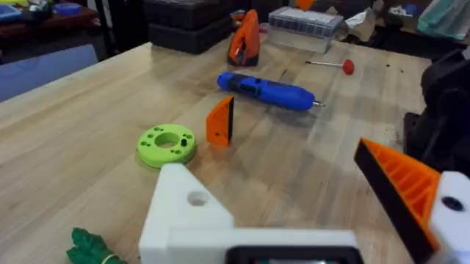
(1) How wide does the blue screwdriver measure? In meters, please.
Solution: About 0.046 m.
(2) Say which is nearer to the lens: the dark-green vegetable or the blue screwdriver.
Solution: The dark-green vegetable.
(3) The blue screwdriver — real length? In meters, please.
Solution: About 0.219 m.
